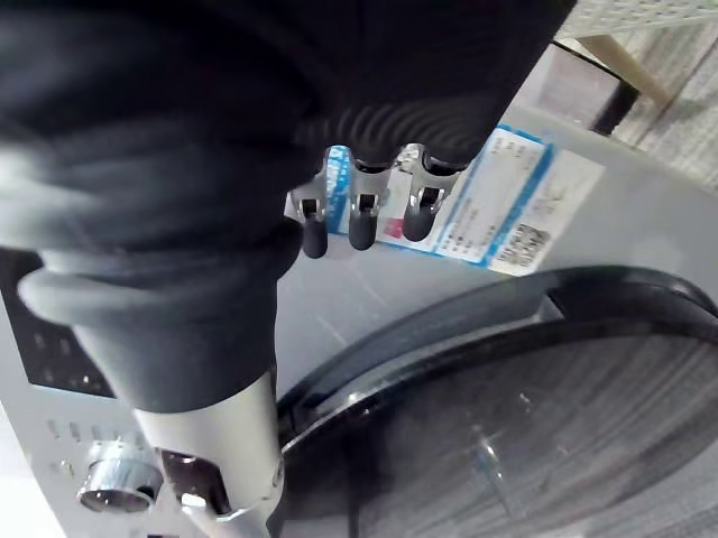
From where the picture was taken, the silver knob @ (112,489) is about 22.0 centimetres away.
Looking at the spot at pixel (85,494) and the spot at pixel (221,462), the camera sits closer to the spot at pixel (221,462).
Taking depth into account, the silver knob @ (112,489) and the spot at pixel (249,350) are 23.9 centimetres apart.
From the lens, the spot at pixel (65,117) is about 3.6 centimetres away.
